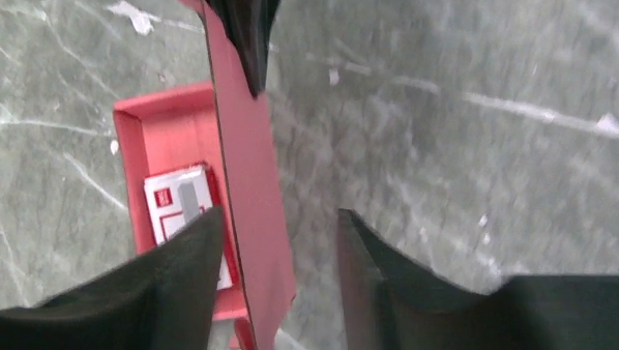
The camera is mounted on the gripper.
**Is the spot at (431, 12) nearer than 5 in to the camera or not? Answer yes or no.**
No.

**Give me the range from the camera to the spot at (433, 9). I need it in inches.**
Its depth is about 10.7 in.

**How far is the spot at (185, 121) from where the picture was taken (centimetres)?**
27.2 cm, roughly.

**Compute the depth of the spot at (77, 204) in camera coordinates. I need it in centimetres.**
It's roughly 27.6 cm from the lens.

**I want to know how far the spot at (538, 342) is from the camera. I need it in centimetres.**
The spot at (538, 342) sits about 3.4 cm away.

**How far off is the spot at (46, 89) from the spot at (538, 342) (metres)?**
Roughly 0.314 m in a straight line.

